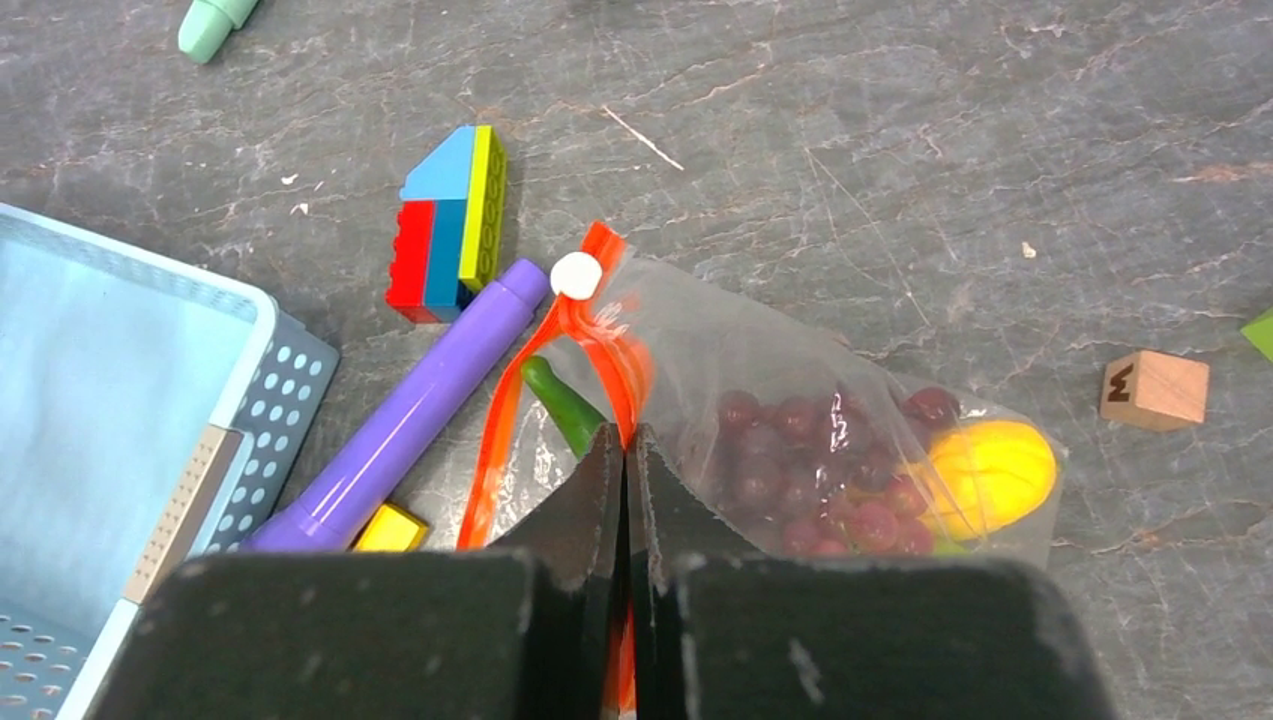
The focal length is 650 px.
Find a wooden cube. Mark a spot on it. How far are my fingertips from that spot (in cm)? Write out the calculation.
Where the fingertips would meet: pixel (626, 435), depth ~ 15.0 cm
Wooden cube: pixel (1155, 383), depth ~ 30.4 cm
Ahead = object depth - fingertip depth = 30.4 - 15.0 = 15.4 cm
Right of the fingertips ~ 24.9 cm
Down from the fingertips ~ -0.7 cm
Straight-line distance = sqrt(ahead**2 + right**2 + down**2) = sqrt(15.4**2 + 24.9**2 + (-0.7)**2) = 29.3 cm
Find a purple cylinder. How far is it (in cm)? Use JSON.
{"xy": [315, 525], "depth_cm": 32.2}
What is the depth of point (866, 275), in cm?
36.3
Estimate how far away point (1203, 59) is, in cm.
37.7
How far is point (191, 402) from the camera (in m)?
0.383
